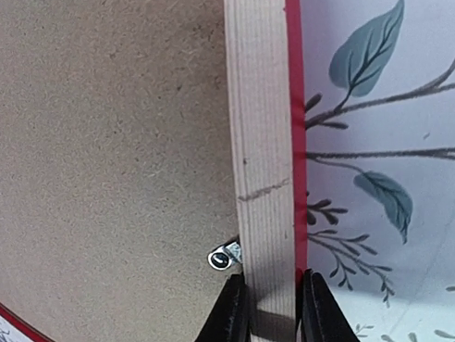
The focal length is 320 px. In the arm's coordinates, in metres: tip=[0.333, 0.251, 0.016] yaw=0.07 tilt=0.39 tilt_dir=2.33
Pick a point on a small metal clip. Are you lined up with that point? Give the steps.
Small metal clip: at (226, 256)
Where the gripper would land: (282, 273)
Error right in the image ≈ -0.020 m
Error up in the image ≈ 0.005 m
Image right, in the arm's axes = (cos(yaw), sin(yaw)) = (cos(0.07), sin(0.07)) = (0.998, 0.070)
Image up, in the arm's axes = (-sin(yaw), cos(yaw)) = (-0.070, 0.998)
Move = error right * image right + error up * image up = -0.020 * (0.998, 0.070) + 0.005 * (-0.070, 0.998) = (-0.020, 0.004) m
Target = tip + move = (0.333, 0.251) + (-0.020, 0.004) = (0.313, 0.255) m
Distance to move = sqrt((-0.020)^2 + 0.004^2) = 0.02040 m
Lined up (within 0.02 m)? 0.02040 >= 0.02, so no
